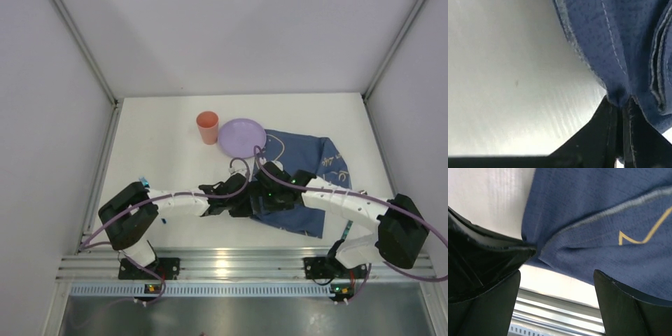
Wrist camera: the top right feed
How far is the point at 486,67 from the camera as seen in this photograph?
5.27 inches

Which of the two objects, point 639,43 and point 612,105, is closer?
point 612,105

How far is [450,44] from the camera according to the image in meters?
0.125

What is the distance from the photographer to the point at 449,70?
130mm

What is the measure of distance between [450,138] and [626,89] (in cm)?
7.8

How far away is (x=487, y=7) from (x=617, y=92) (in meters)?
0.061

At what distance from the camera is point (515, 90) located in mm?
143

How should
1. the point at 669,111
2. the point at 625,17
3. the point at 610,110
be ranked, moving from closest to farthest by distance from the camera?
the point at 610,110
the point at 625,17
the point at 669,111

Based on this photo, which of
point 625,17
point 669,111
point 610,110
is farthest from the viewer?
point 669,111

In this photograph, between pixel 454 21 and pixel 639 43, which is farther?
pixel 639 43

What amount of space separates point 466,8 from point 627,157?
81 millimetres

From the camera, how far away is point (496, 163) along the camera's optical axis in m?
0.037

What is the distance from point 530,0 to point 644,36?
0.058m

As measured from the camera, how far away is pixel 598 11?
4.92 inches

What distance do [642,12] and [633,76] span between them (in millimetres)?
33

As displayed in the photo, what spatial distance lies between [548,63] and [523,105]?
0.074ft

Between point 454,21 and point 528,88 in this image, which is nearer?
point 454,21

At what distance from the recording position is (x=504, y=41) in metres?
0.131

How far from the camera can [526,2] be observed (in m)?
0.126

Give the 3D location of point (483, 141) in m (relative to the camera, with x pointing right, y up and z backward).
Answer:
(-0.033, -0.026, -0.150)

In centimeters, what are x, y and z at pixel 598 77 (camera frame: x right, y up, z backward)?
(1.6, 0.3, -12.7)

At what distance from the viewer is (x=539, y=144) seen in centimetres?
16.2

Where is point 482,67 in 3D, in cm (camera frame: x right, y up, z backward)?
(-3.1, 0.7, -13.3)
